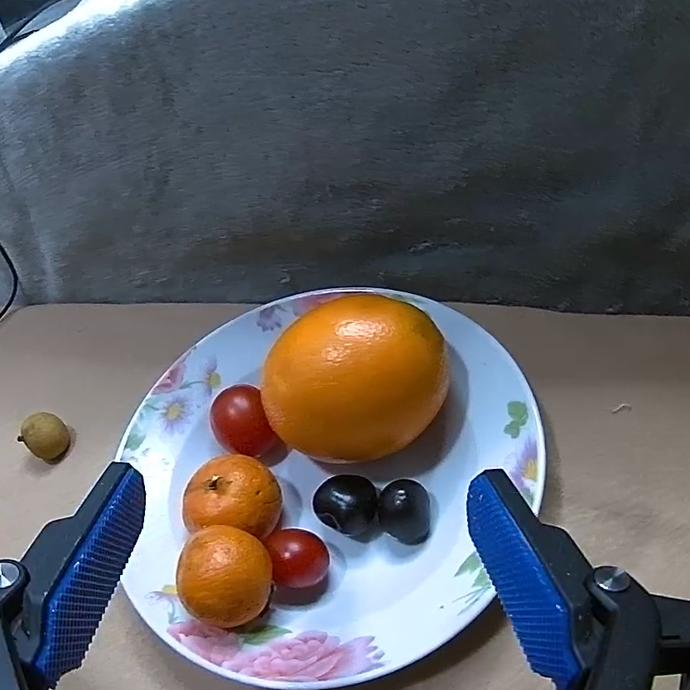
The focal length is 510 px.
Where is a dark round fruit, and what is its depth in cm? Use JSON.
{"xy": [347, 498], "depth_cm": 18.4}
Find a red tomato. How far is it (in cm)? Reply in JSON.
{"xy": [301, 558], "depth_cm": 17.2}
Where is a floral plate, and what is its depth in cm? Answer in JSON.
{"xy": [388, 603], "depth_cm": 15.9}
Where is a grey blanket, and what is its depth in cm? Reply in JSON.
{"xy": [536, 98], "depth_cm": 16.2}
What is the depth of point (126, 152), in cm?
24.0
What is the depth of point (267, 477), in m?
0.20
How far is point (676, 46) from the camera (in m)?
0.12
